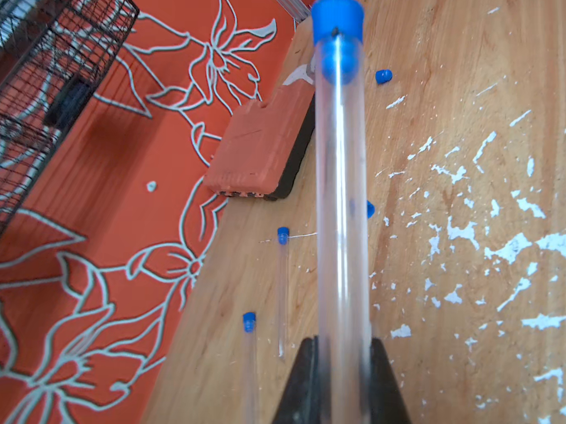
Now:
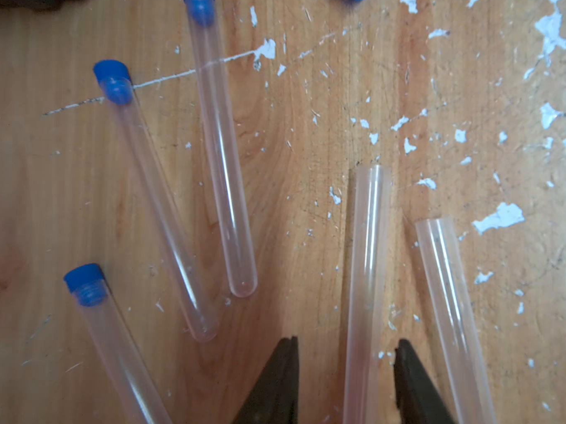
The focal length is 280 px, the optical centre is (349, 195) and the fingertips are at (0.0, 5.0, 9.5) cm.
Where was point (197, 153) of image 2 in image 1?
[302, 271]
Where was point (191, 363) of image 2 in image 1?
[272, 373]
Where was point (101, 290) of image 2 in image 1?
[252, 326]
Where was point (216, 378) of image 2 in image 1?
[278, 386]
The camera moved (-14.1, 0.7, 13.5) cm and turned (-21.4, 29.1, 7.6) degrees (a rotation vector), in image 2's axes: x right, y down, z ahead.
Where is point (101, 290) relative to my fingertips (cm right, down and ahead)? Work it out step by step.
Match in image 1: (252, 326)
Lens distortion: small, but non-square pixels can throw off triangulation
Depth by eye ≈ 16.7 cm
Right of the camera ≈ -14.9 cm
Down from the camera ≈ 5.3 cm
From the fingertips = (right, down, depth) − fingertips = (-14.9, 5.3, 16.7) − (0.0, 5.0, 9.5) = (-14.9, 0.3, 7.2) cm
Is that point where the fingertips would close? no
